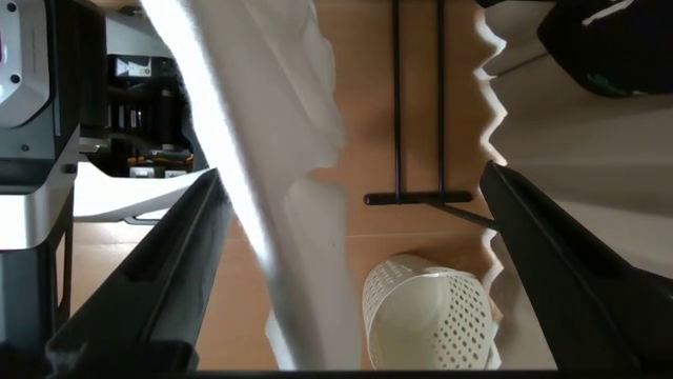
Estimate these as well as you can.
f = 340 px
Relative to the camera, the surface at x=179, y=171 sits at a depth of 954 mm.
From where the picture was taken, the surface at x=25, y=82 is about 304 mm away.
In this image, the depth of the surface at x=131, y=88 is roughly 876 mm.
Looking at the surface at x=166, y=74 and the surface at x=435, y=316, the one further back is the surface at x=435, y=316.
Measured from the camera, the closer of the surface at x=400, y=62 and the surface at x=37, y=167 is the surface at x=37, y=167.
